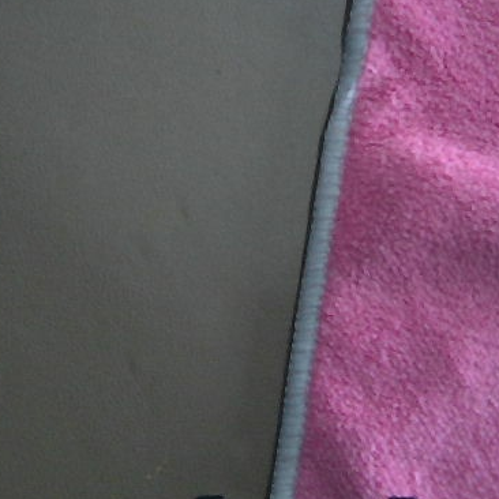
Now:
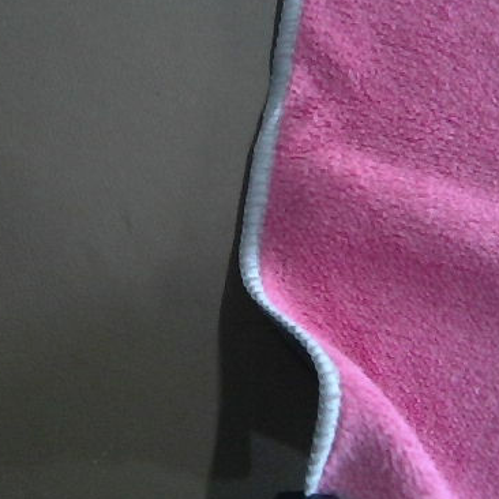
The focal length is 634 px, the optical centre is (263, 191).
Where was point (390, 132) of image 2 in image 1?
[477, 117]
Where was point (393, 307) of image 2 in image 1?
[480, 311]
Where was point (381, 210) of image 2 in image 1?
[469, 203]
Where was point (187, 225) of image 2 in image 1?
[252, 218]
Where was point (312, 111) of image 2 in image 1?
[390, 92]
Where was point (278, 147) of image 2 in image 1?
[352, 134]
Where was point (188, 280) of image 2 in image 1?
[253, 278]
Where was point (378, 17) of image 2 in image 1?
out of view
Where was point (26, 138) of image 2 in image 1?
[77, 120]
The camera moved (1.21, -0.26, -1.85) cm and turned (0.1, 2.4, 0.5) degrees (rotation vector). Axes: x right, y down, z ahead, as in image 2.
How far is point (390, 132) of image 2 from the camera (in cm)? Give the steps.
In image 1: (477, 117)
Lens distortion: small
Without the rotation = (477, 117) rotated by (-0.1, -2.4, -0.5) degrees = (447, 117)
Disparity in x = 447 - 390 = 57 px
Pixels from centre = 447 - 263 = 184 px
Depth = (focal length · move right - pixels from centre · move ahead) / disparity = (634 · 1.21 - 184 · (-1.85)) / 57 = (767.14 - (-340.4)) / 57 = 1107.54 / 57 = 19.4 cm
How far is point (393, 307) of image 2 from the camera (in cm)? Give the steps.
In image 1: (480, 311)
Lens distortion: small
Without the rotation = (480, 311) rotated by (-0.1, -2.4, -0.5) degrees = (452, 309)
Disparity in x = 452 - 393 = 59 px
Pixels from centre = 452 - 263 = 189 px
Depth = (focal length · move right - pixels from centre · move ahead) / disparity = (634 · 1.21 - 189 · (-1.85)) / 59 = (767.14 - (-349.65)) / 59 = 1116.79 / 59 = 18.9 cm
